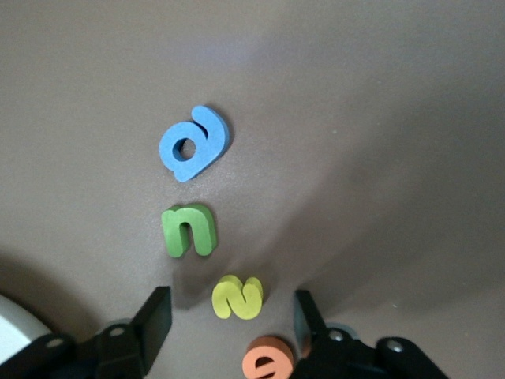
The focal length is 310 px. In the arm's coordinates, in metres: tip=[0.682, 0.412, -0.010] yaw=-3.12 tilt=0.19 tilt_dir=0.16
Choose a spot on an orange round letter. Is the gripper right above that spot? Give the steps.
Orange round letter: pixel (268, 359)
Where the gripper would land: (234, 301)
Error right in the picture ≈ 0.020 m
Error up in the picture ≈ -0.024 m
Picture right, in the arm's axes = (cos(yaw), sin(yaw)) = (cos(-3.12), sin(-3.12)) = (-1.000, -0.022)
Picture up, in the arm's axes = (-sin(yaw), cos(yaw)) = (0.022, -1.000)
Move = error right * picture right + error up * picture up = 0.020 * (-1.000, -0.022) + (-0.024) * (0.022, -1.000) = (-0.021, 0.024) m
Goal = tip + move = (0.682, 0.412) + (-0.021, 0.024) = (0.661, 0.436) m
Length of the move = sqrt((-0.021)^2 + 0.024^2) = 0.032 m
Lined up (within 0.02 m)? 0.032 >= 0.02, so no
